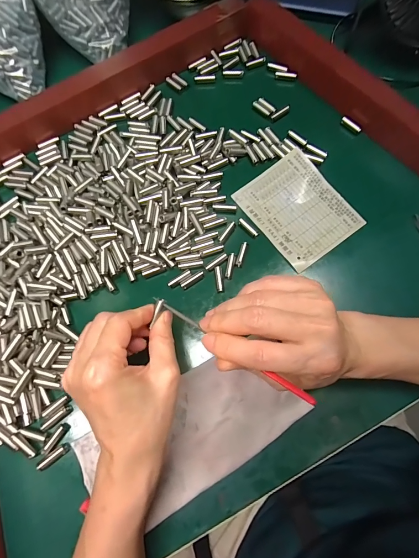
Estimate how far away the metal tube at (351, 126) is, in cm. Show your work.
Edge pixels: (341, 118), (360, 132)
True size ~ 2.7 cm
Size in the image = sqrt((360 - 341)**2 + (132 - 118)**2) = 24 px
Focal length ~ 310 px
Distance = focal length * true size / size in the image = 310 * 2.7 / 24 = 34.9 cm
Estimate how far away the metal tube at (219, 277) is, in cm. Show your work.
Edge pixels: (217, 266), (220, 292)
True size ~ 2.6 cm
Size in the image = sqrt((220 - 217)**2 + (292 - 266)**2) = 26 px
Distance = focal length * true size / size in the image = 310 * 2.6 / 26 = 31.0 cm
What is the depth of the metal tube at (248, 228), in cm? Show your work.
Edge pixels: (238, 219), (257, 236)
True size ~ 2.6 cm
Size in the image = sqrt((257 - 238)**2 + (236 - 219)**2) = 25 px
Distance = focal length * true size / size in the image = 310 * 2.6 / 25 = 32.2 cm
